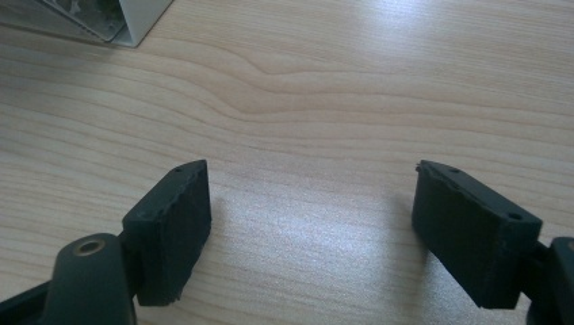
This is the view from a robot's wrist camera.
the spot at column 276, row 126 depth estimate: 12.9 cm
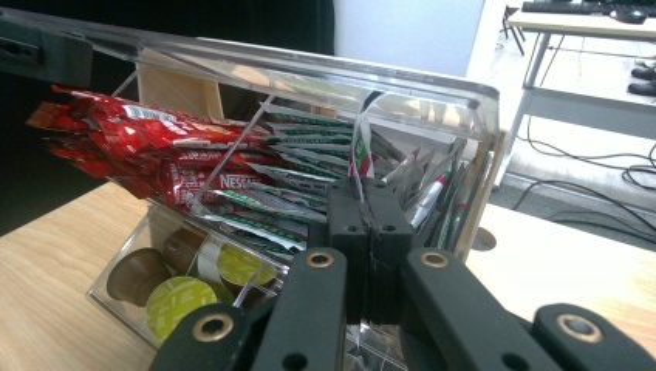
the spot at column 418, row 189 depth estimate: 16.5 cm
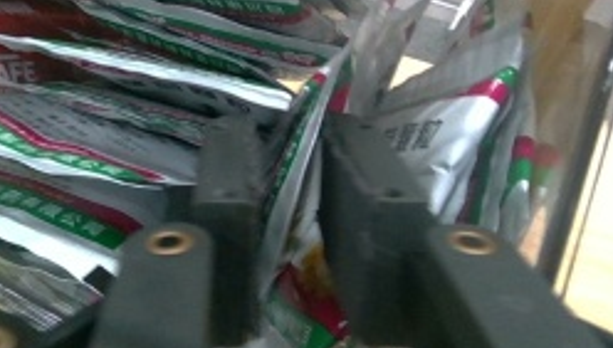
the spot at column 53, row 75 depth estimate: 13.5 cm
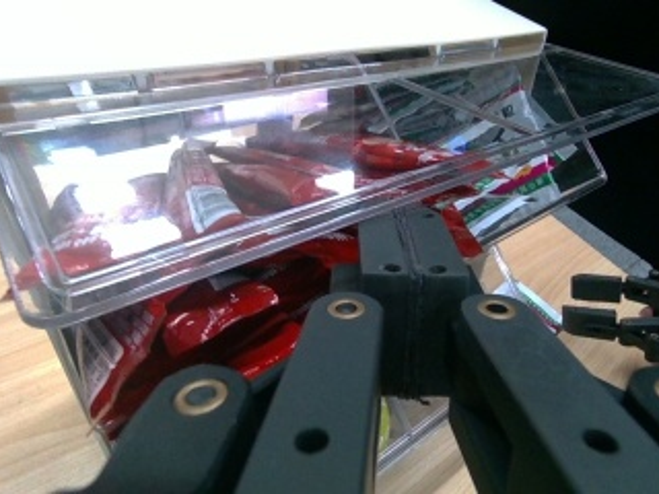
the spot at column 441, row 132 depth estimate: 21.0 cm
